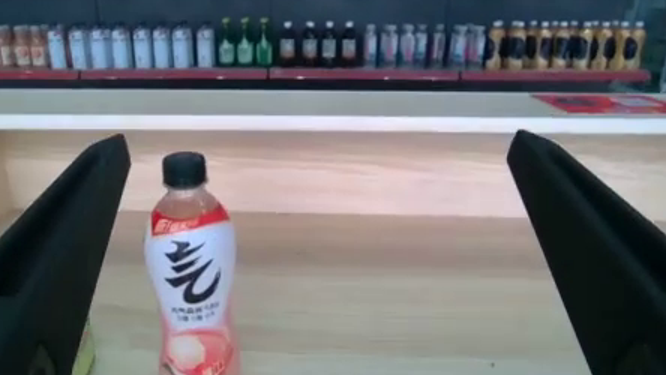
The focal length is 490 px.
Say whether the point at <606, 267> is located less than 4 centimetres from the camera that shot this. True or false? False
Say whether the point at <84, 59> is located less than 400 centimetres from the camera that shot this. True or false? True
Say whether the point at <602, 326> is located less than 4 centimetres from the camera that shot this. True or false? False
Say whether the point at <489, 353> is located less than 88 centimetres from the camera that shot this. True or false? True
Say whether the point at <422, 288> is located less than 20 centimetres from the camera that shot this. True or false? False
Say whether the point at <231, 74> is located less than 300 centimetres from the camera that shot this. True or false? True
